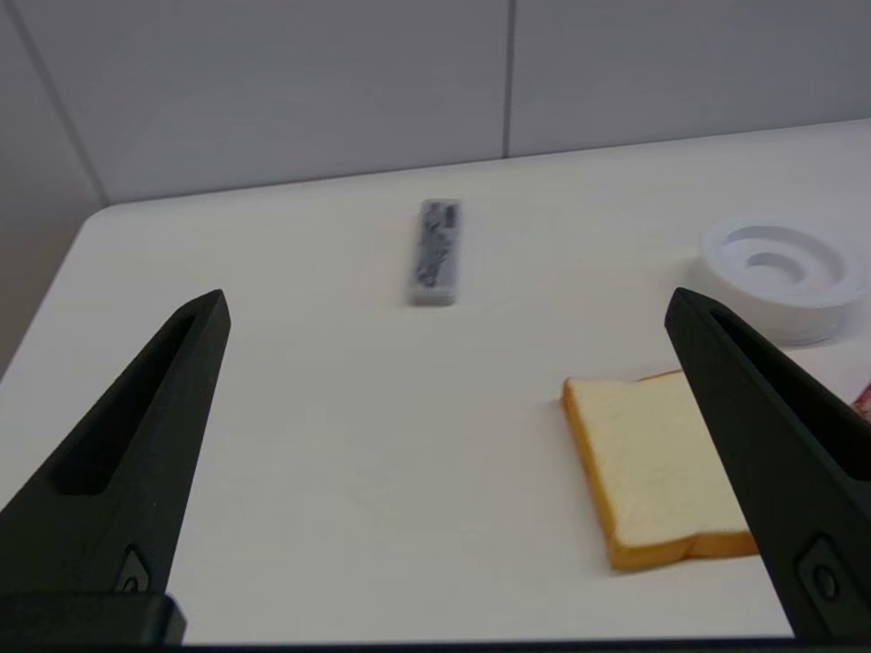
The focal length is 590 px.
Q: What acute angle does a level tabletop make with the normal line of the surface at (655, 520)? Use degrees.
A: 89 deg
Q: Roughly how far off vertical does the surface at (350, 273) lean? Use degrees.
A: 90 deg
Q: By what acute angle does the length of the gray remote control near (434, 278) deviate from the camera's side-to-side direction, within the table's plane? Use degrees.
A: 86 deg
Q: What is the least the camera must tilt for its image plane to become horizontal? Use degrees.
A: 47 deg
